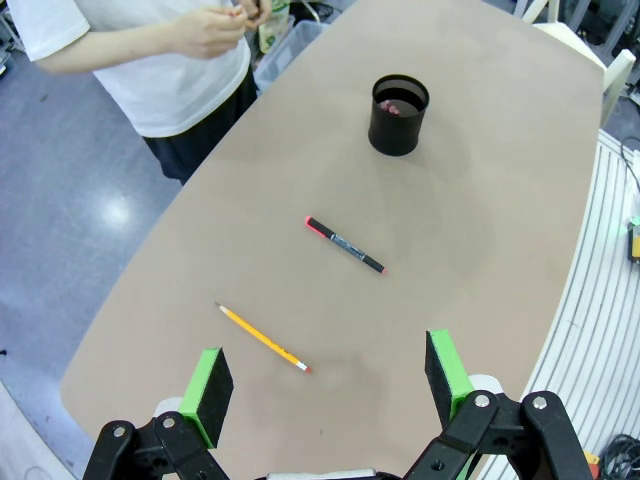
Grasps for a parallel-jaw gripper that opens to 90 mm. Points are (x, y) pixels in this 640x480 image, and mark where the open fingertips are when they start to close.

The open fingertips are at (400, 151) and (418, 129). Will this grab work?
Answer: No

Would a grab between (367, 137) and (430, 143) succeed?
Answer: No

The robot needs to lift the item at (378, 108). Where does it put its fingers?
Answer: [[367, 118], [427, 121]]

